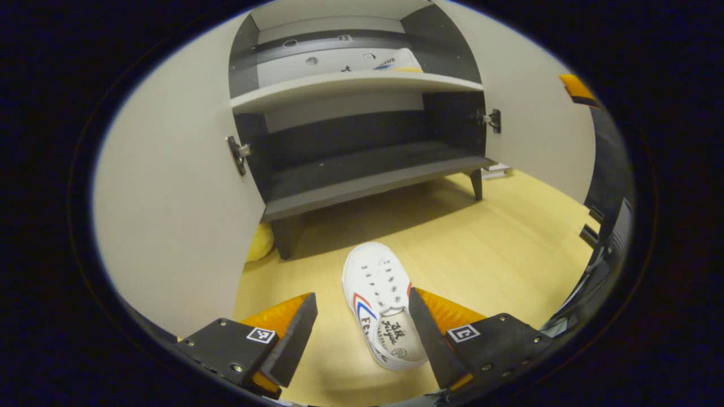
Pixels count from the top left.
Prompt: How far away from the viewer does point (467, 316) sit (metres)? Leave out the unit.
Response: 0.081

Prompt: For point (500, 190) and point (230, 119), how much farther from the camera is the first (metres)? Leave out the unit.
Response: 0.248

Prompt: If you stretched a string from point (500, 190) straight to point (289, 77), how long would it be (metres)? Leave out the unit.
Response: 0.706

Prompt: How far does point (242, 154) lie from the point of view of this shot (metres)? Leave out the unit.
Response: 0.182

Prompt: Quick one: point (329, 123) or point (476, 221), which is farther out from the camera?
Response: point (329, 123)

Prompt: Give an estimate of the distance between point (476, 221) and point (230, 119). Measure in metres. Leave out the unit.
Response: 0.469

